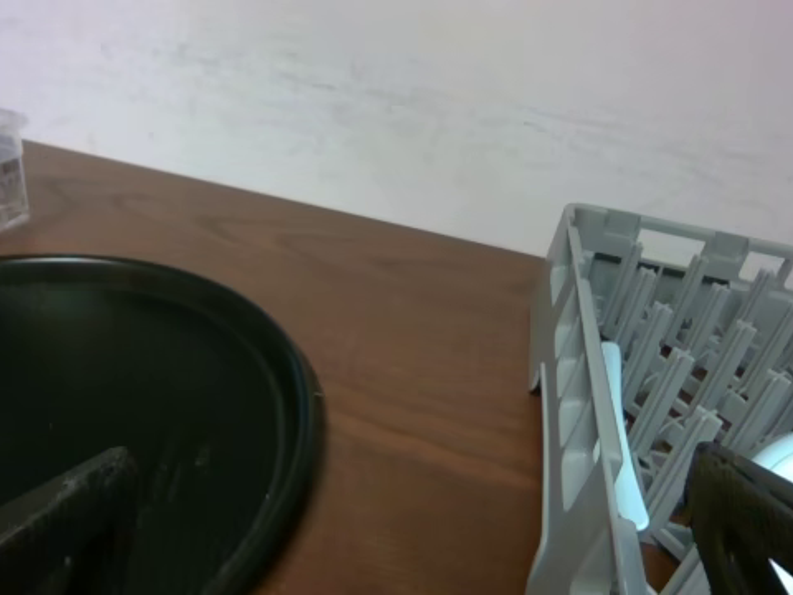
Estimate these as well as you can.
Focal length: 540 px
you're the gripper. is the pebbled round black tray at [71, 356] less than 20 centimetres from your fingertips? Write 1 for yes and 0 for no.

0

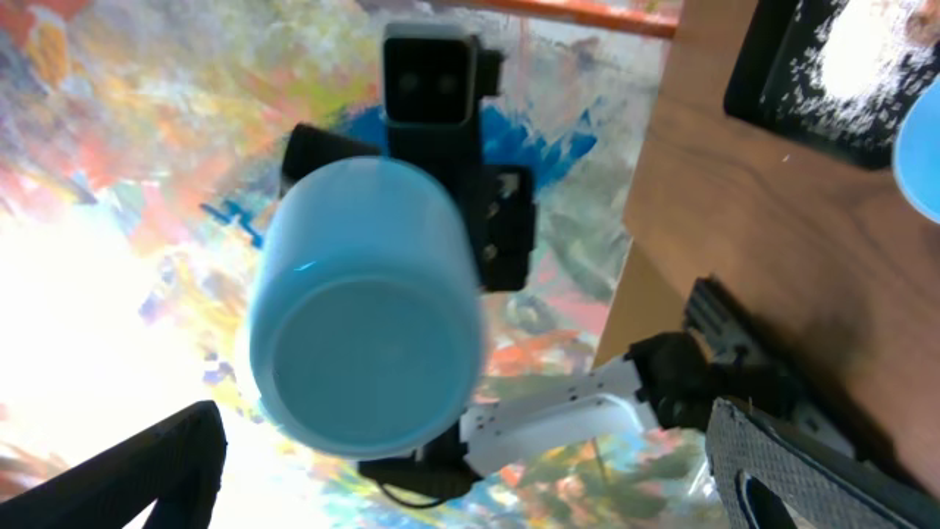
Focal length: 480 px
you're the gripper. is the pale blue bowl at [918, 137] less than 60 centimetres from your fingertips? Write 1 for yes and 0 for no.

1

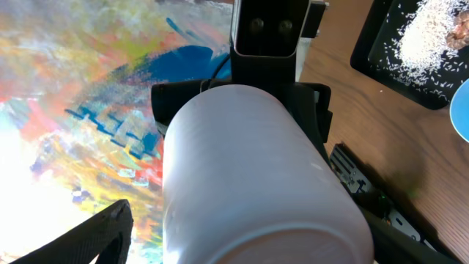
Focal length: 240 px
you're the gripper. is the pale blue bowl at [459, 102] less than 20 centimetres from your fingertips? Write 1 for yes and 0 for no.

0

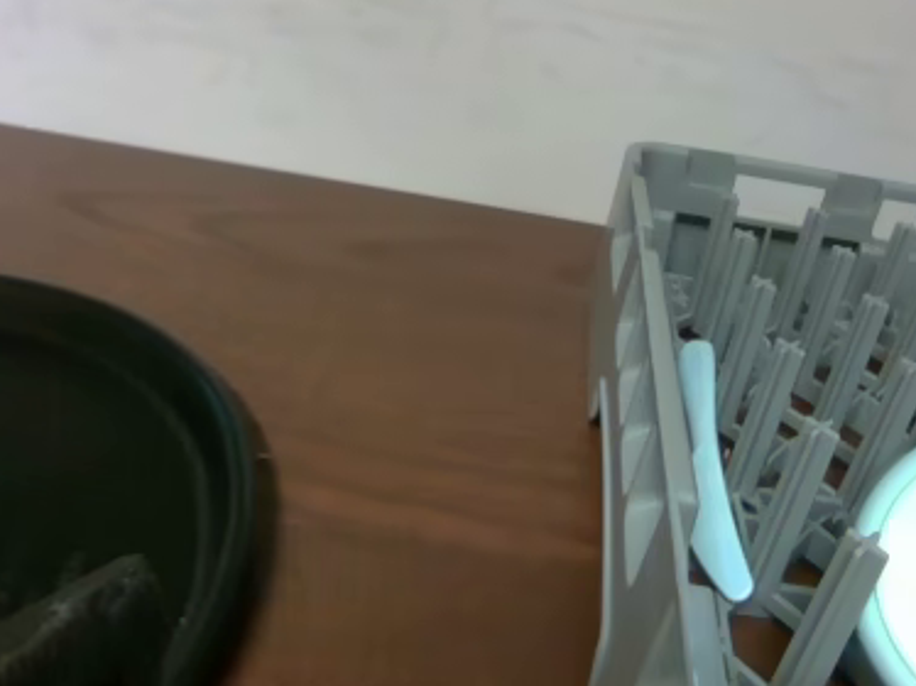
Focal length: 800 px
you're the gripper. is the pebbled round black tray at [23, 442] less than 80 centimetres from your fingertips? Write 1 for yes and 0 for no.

1

